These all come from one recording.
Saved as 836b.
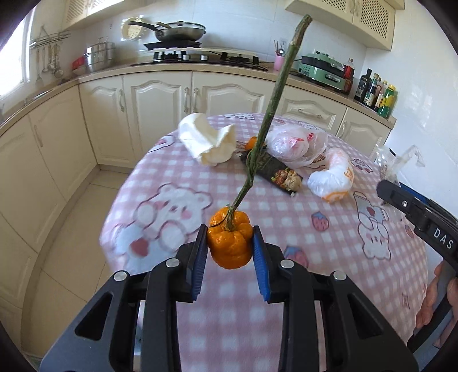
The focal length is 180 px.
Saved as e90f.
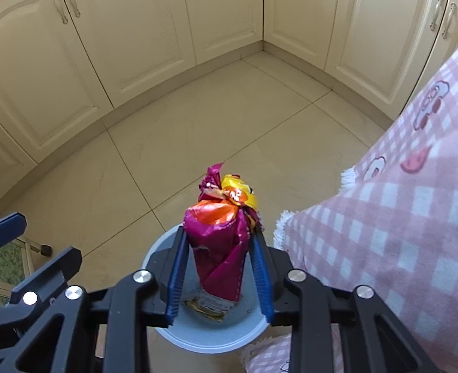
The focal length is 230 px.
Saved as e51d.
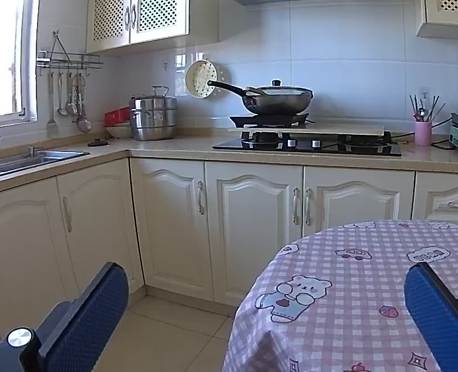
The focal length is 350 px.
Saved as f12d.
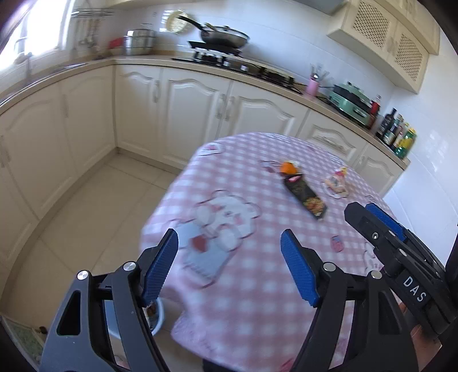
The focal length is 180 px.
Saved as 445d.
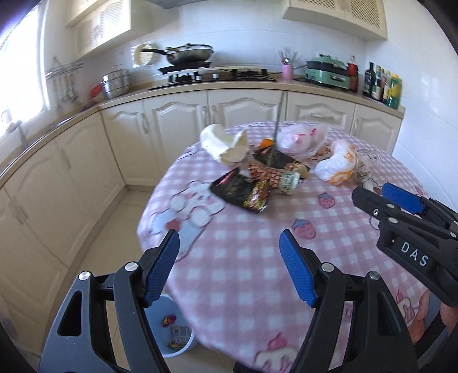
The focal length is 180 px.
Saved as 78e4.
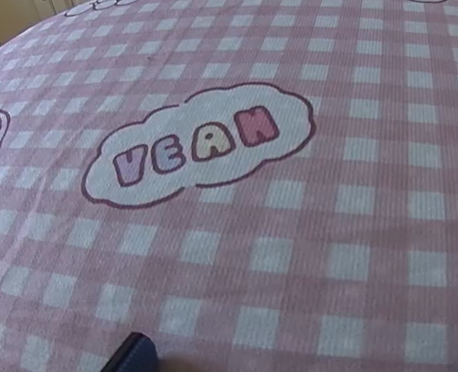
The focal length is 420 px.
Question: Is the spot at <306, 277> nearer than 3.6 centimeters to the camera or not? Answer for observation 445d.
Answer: Nope

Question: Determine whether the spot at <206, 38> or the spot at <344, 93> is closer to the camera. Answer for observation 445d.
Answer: the spot at <344, 93>

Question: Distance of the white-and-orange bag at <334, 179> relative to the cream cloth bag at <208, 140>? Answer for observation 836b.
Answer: Estimated: 17.9 centimeters.

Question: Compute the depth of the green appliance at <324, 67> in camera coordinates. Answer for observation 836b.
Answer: Its depth is about 70.4 centimeters.

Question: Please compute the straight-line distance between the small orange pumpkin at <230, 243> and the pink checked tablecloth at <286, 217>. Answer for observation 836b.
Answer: Best guess: 11.8 centimeters.

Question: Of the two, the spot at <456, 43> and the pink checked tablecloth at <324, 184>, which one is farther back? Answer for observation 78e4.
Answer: The spot at <456, 43> is deeper.

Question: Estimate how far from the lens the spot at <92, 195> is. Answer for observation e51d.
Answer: Maybe 136.5 centimeters.

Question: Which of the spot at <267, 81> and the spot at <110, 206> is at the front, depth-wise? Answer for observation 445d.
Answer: The closer one is the spot at <267, 81>.

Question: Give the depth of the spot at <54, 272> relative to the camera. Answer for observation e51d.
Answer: I'd estimate 118.9 centimeters.

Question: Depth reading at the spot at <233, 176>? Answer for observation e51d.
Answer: Depth: 136.6 centimeters.

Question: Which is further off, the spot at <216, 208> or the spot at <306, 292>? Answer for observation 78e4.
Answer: The spot at <216, 208> is more distant.

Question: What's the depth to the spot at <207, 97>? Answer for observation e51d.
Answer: It's roughly 196.1 centimeters from the lens.

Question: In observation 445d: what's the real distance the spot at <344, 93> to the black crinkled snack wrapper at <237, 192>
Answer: Close to 89.9 centimeters.

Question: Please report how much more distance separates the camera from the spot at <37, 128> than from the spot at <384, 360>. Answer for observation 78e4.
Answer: My estimate is 10.5 centimeters.

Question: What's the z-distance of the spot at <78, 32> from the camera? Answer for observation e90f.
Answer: It's about 51.4 centimeters away.

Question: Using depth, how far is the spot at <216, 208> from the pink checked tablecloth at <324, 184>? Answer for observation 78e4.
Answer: They're about 3.8 centimeters apart.

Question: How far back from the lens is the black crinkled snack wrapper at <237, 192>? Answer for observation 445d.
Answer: 22.9 centimeters.

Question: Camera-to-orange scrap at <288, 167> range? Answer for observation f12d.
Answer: That's 31.7 centimeters.

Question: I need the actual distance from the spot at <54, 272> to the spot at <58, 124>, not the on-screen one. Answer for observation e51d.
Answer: ~95.4 centimeters

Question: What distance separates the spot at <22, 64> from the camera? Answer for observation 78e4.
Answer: Roughly 26.4 centimeters.

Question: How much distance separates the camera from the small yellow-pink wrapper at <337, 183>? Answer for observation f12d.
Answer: Approximately 32.2 centimeters.

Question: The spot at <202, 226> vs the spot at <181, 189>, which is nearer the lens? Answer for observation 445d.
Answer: The spot at <202, 226>, it seems.

